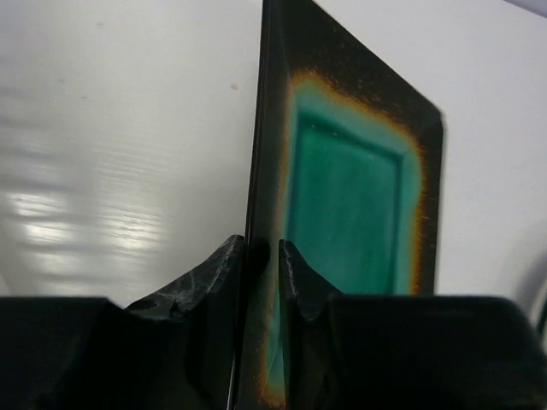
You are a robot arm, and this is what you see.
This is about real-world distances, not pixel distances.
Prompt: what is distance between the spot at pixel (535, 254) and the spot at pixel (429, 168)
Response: Just about 13.9 cm.

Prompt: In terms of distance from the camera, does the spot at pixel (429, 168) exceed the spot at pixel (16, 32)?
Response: Yes.

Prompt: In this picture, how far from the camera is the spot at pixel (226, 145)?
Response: About 23.2 cm.

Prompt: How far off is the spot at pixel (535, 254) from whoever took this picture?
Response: Its depth is about 30.2 cm.

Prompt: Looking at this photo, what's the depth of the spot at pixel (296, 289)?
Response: I'd say 8.8 cm.

